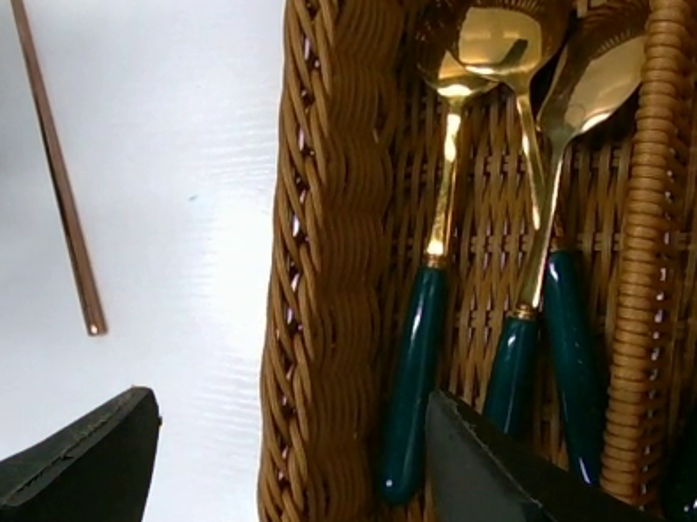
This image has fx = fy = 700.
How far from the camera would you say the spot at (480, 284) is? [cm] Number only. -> 23.9
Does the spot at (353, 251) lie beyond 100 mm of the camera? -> Yep
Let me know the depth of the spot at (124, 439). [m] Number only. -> 0.120
